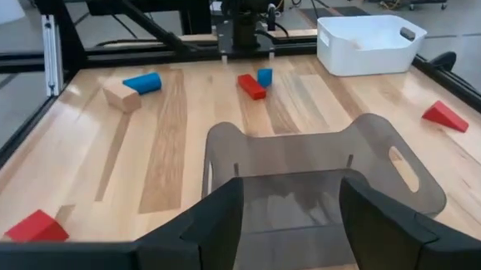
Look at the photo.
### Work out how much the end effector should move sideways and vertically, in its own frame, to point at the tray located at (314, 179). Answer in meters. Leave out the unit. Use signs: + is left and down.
[-0.047, 0.106]

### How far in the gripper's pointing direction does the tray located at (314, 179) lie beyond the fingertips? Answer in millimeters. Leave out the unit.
205

